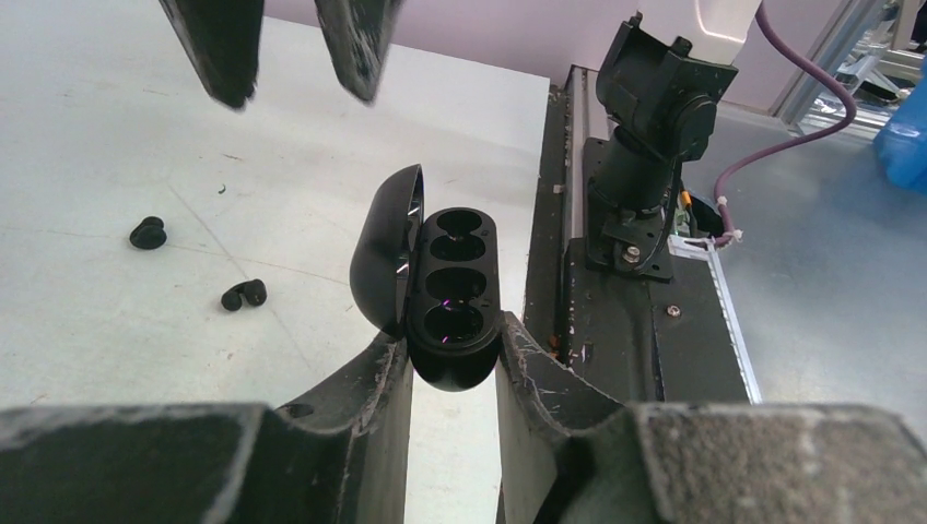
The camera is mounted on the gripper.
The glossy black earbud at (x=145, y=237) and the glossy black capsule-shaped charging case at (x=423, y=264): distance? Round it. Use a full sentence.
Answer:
The estimated distance from the glossy black capsule-shaped charging case at (x=423, y=264) to the glossy black earbud at (x=145, y=237) is 11 inches.
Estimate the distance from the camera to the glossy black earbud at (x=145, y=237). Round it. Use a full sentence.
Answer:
The camera sees the glossy black earbud at (x=145, y=237) at a depth of 12 inches.
